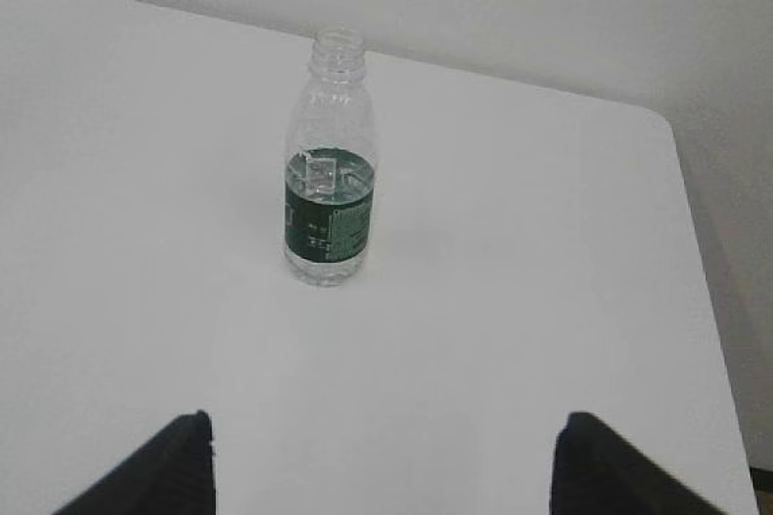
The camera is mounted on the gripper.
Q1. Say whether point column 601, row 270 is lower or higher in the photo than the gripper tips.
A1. Higher

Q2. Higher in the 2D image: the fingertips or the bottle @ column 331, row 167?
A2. The bottle @ column 331, row 167

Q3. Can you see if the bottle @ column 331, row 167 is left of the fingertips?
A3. Yep

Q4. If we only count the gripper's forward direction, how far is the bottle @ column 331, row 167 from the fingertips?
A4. 30.1 centimeters

